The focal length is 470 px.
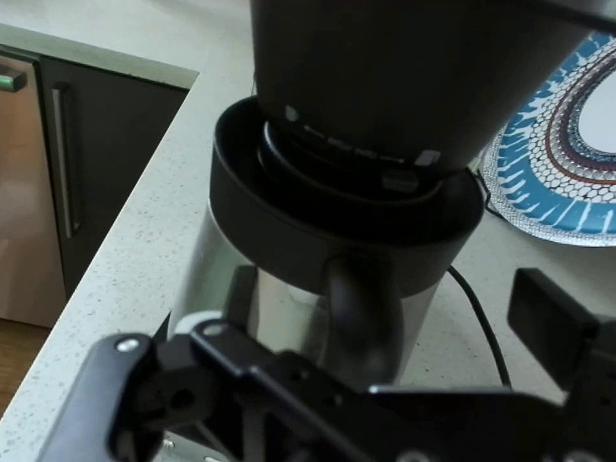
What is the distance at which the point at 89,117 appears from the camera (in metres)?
0.801

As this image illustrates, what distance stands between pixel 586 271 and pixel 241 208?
21.53 inches

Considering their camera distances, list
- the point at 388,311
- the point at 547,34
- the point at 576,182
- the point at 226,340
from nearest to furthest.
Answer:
the point at 226,340
the point at 547,34
the point at 388,311
the point at 576,182

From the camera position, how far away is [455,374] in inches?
16.19

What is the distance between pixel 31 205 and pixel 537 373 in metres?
0.934

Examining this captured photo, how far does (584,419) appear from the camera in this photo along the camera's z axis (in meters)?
0.078

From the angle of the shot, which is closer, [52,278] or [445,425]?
[445,425]

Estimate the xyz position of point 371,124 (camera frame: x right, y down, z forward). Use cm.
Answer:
(2.2, -3.7, 16.6)

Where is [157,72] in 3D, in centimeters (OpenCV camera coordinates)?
(-23.8, -25.1, 73.8)

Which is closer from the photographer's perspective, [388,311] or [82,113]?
[388,311]

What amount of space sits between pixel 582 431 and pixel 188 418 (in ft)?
0.276

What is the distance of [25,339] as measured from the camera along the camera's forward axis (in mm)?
1244

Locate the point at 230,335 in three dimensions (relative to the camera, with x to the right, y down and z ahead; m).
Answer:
(-0.019, 0.025, 0.112)

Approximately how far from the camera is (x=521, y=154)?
673mm

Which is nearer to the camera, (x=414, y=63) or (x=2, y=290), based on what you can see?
(x=414, y=63)

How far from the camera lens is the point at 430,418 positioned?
0.088m

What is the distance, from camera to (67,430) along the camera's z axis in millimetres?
81

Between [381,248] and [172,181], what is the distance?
385mm

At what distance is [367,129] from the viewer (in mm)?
168

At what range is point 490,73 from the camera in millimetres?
146

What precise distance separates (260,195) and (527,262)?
0.482 metres

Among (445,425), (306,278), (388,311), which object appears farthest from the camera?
(306,278)
